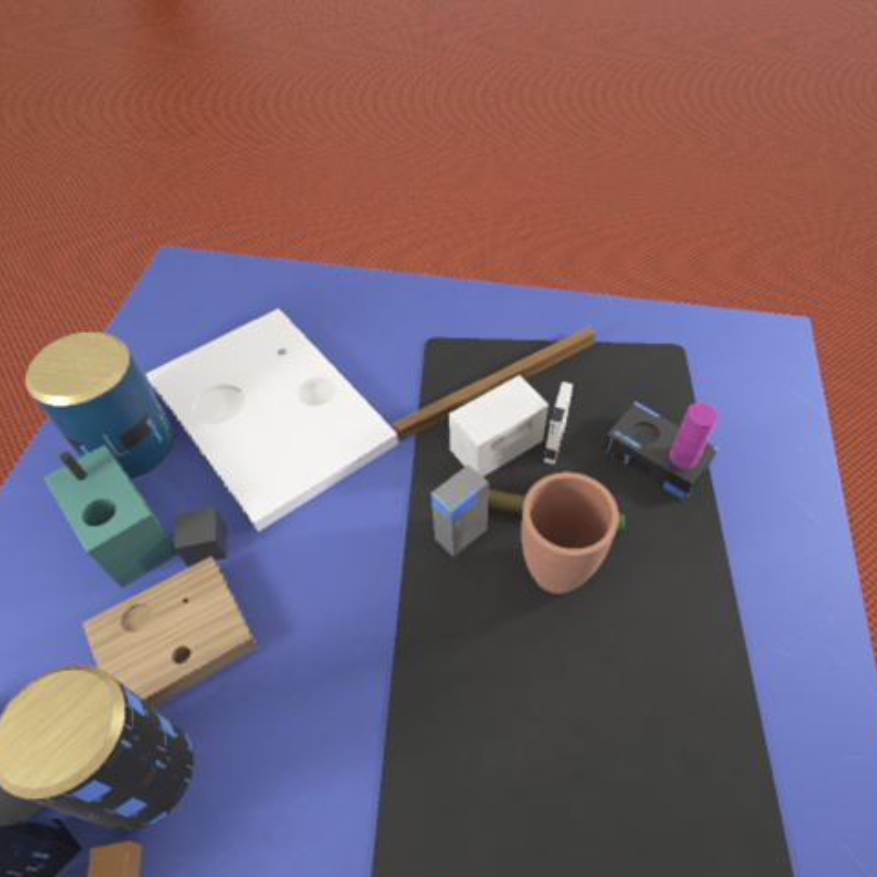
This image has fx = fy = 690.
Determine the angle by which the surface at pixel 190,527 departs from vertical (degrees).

90°

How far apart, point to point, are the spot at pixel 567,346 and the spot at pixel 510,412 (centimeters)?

13.1 cm

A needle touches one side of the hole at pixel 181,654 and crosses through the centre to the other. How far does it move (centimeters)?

1.3 cm

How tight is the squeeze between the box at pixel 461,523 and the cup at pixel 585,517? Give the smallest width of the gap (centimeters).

3.3 cm

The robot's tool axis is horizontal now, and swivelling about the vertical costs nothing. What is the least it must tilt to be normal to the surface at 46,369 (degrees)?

90°

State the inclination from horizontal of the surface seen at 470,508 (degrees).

89°

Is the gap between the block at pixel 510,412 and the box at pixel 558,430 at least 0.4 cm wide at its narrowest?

yes

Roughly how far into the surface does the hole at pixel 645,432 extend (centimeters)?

0.3 cm

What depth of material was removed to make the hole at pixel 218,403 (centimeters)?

0.6 cm

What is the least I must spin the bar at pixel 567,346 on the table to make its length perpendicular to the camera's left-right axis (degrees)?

61°

